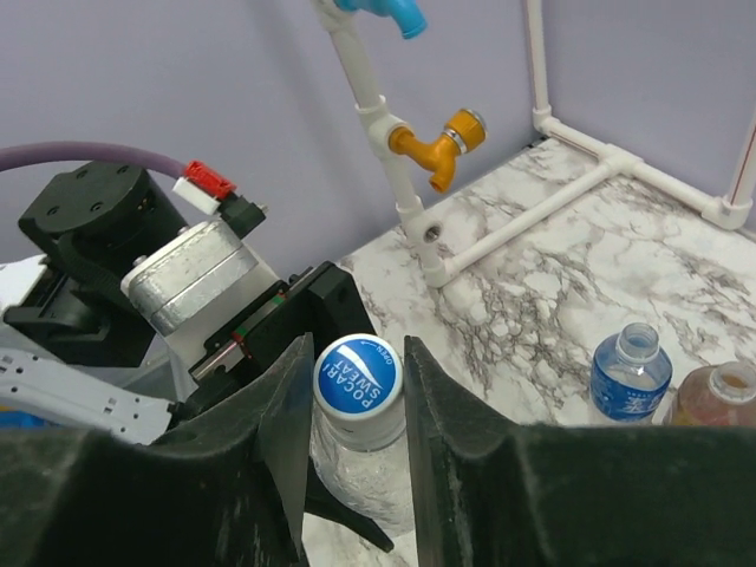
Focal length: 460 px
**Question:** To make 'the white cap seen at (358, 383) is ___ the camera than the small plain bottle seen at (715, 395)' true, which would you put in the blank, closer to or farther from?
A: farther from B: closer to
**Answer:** B

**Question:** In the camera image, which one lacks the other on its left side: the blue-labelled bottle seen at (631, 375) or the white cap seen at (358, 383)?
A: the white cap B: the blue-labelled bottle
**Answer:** A

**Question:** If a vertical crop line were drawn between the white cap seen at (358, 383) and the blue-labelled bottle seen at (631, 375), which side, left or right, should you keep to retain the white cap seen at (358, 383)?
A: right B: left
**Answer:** B

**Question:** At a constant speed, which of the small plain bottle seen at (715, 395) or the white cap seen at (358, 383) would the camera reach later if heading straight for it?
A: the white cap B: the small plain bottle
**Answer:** B

